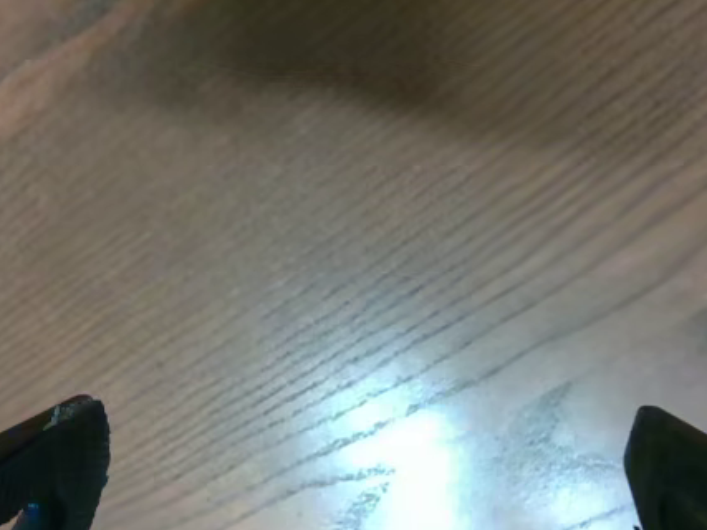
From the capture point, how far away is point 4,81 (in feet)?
0.609

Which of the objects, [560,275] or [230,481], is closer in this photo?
[560,275]

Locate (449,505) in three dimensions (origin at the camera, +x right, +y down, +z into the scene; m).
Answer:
(0.037, 0.092, 0.206)

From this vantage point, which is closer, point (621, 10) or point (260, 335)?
point (621, 10)

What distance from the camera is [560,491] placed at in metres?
0.201

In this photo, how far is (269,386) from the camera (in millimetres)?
201

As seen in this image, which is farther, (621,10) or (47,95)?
(47,95)

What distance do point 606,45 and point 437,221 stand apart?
7.7cm

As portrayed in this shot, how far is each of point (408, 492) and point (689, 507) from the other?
140mm

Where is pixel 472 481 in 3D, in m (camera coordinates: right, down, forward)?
(0.045, 0.081, 0.203)

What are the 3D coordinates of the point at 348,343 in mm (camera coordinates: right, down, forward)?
(-2, 28, 195)

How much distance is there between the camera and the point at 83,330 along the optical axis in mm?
203

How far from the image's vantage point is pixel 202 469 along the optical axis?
0.211m

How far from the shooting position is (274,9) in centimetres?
17.3

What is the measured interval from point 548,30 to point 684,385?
131mm

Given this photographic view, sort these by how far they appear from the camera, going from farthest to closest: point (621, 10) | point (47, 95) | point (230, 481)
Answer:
point (230, 481) > point (47, 95) > point (621, 10)

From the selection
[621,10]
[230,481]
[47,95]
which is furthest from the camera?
[230,481]

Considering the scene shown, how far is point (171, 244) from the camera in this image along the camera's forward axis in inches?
7.60

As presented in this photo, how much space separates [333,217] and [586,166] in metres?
0.086

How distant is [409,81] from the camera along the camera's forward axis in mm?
174

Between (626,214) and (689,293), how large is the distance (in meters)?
0.036

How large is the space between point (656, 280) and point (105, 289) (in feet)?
0.642

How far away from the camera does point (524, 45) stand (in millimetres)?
169
